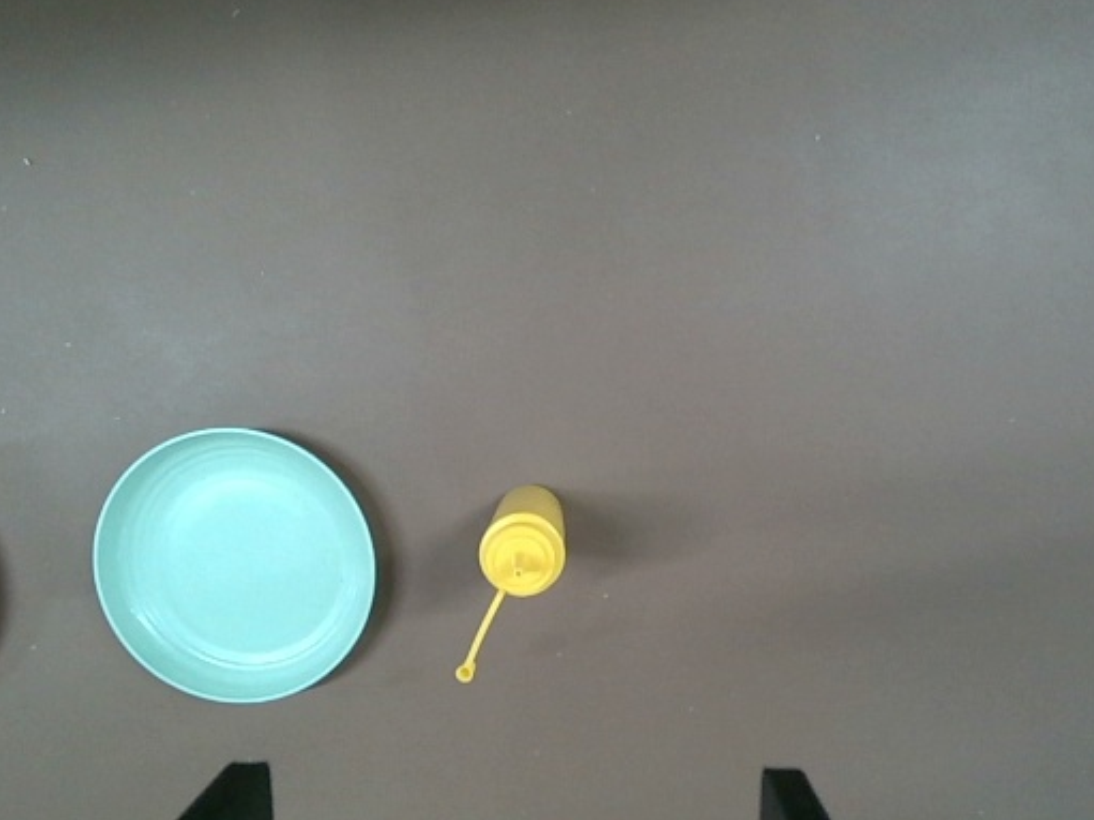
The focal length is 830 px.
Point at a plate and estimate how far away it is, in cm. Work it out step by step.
Position in the image: (234, 549)
Endpoints: (95, 565), (373, 565)
Span in the image = 373 - 95 = 278 px
Real span ≈ 19.7 cm
Depth = focal length * real span / span in the image = 830 * 19.7 / 278 = 58.8 cm
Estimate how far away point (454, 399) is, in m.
0.591
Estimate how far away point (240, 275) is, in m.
0.579
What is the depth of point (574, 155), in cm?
56.9
